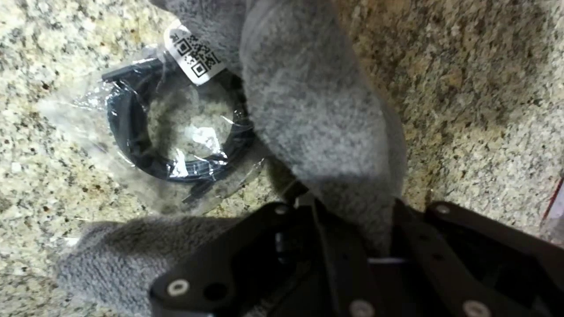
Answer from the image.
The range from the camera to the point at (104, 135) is 0.283m.
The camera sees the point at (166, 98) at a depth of 0.282m.
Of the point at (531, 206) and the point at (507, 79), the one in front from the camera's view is the point at (507, 79).
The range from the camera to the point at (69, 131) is 0.286m.
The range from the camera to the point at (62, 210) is 0.316m.
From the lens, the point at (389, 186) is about 0.111m away.
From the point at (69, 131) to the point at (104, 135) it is 0.033m.
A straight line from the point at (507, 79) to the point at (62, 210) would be 0.503m long.
